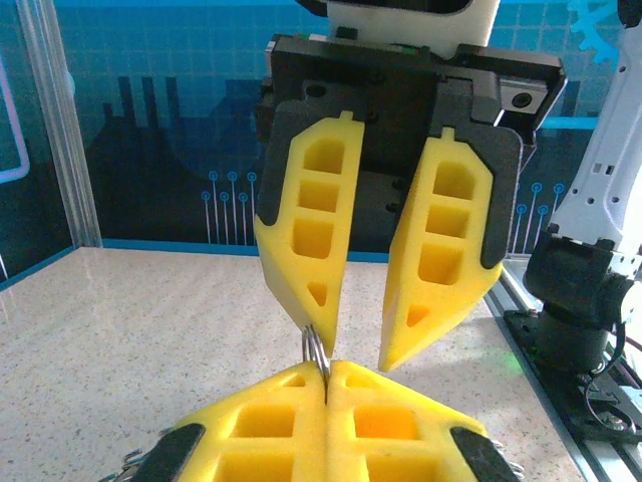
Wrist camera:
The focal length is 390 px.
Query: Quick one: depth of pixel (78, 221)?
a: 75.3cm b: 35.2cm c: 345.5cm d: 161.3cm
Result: a
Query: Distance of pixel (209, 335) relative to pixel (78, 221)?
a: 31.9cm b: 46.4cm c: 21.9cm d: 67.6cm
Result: b
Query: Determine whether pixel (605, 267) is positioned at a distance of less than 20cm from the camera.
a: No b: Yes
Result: a
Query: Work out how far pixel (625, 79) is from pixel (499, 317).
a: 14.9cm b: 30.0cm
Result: b
